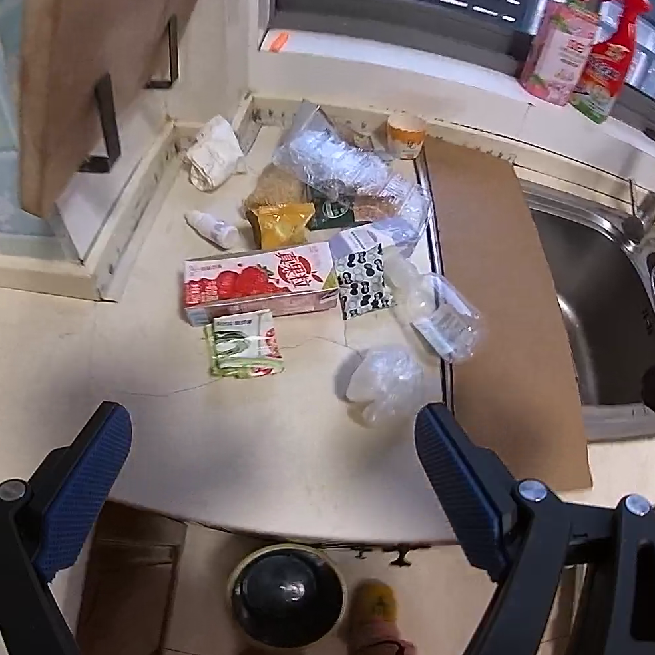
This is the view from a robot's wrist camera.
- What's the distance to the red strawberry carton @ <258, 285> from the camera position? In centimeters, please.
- The distance between the lens and the red strawberry carton @ <258, 285> is 37.7 cm.
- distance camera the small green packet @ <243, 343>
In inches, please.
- The distance between the lens and the small green packet @ <243, 343> is 14.8 in.
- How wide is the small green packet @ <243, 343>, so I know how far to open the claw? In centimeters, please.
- To fit around the small green packet @ <243, 343>, the fingers should spread 6.2 cm.
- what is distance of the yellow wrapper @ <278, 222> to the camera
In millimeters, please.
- The camera is separated from the yellow wrapper @ <278, 222> by 409 mm.
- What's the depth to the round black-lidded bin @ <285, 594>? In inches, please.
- The round black-lidded bin @ <285, 594> sits 30.6 in from the camera.
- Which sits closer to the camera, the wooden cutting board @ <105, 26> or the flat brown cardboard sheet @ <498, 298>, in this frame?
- Out of the wooden cutting board @ <105, 26> and the flat brown cardboard sheet @ <498, 298>, closest to the camera is the wooden cutting board.
